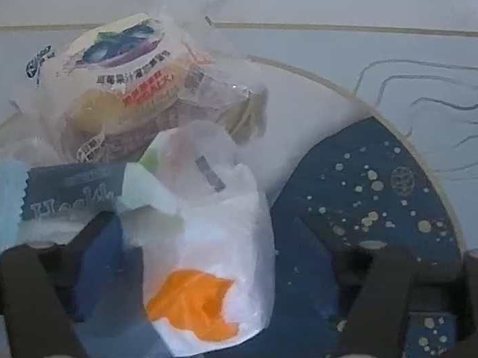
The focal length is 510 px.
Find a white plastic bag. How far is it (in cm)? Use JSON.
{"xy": [208, 258], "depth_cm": 14.0}
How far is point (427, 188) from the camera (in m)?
0.20
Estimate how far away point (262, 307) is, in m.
0.15
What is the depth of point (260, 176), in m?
0.21
